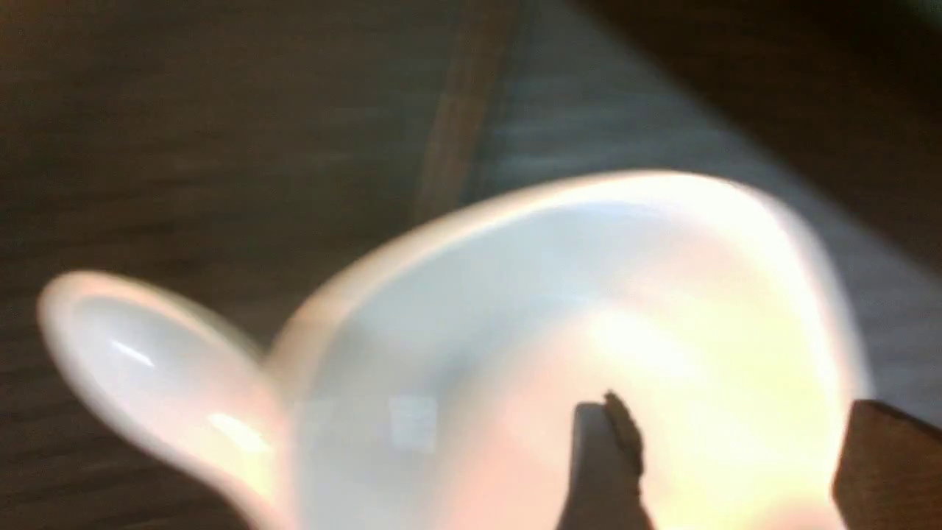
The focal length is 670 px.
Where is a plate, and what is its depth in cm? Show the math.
Pixel: (589, 294)
Edge pixels: (274, 350), (859, 350)
Size in the image = 859 - 274 = 585 px
True size: about 15.9 cm
Distance = focal length * true size / size in the image = 670 * 15.9 / 585 = 18.2 cm
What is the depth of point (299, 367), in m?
0.185
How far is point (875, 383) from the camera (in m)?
0.181
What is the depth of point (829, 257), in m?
0.183
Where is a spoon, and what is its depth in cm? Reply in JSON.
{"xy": [146, 361], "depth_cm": 18.7}
